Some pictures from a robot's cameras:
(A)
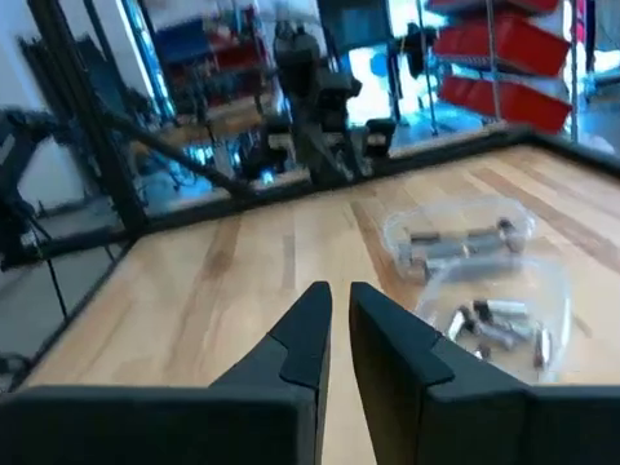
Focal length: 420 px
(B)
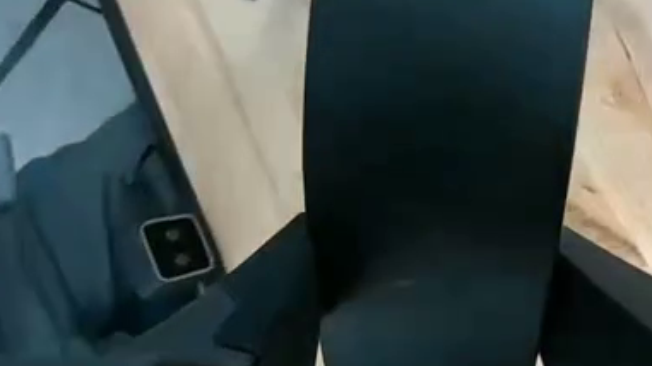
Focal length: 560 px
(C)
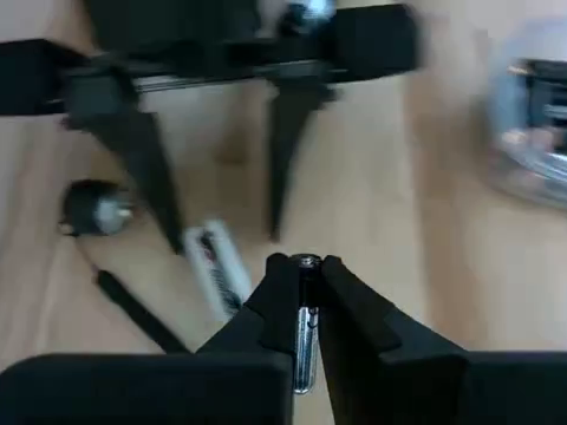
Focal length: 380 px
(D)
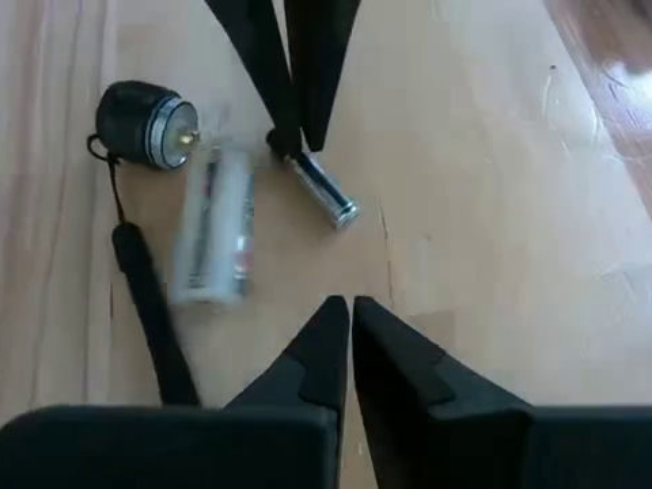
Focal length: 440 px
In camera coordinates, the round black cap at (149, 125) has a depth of 0.14 m.
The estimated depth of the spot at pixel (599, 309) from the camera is 0.14 m.
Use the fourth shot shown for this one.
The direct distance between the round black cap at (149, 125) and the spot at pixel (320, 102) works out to 0.06 m.
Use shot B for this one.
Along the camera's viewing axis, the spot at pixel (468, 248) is 0.08 m out.
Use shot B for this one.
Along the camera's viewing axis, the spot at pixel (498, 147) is 0.07 m out.
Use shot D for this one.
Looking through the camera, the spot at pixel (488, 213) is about 0.15 m away.
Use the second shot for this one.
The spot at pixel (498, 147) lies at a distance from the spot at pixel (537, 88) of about 0.01 m.
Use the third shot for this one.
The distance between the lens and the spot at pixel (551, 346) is 0.19 m.
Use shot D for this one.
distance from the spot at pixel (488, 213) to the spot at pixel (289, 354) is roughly 0.11 m
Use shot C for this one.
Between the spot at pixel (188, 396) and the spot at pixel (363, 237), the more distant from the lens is the spot at pixel (363, 237).
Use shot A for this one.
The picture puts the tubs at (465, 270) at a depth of 0.42 m.
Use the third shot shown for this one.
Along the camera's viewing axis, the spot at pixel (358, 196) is 0.22 m out.
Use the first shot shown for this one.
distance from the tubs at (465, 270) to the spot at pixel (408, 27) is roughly 3.20 m
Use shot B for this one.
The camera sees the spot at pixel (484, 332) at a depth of 0.08 m.
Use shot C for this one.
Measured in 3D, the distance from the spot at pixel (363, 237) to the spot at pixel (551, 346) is 0.10 m.
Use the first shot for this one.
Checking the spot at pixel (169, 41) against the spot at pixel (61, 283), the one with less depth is the spot at pixel (61, 283).
